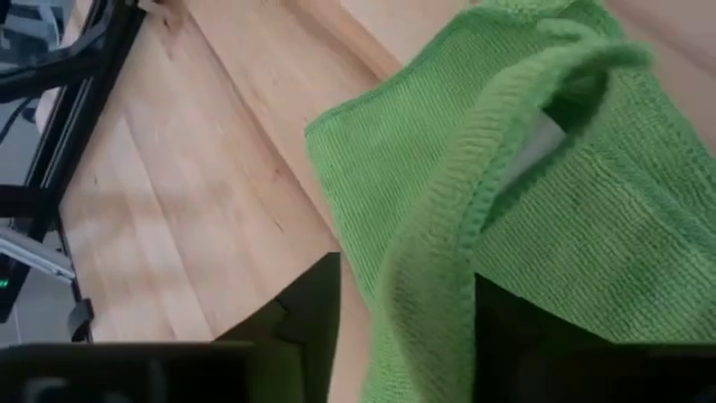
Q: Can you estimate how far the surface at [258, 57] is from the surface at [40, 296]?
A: 0.494 m
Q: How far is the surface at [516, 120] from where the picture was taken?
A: 0.106 m
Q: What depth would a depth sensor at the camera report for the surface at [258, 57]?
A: 0.262 m
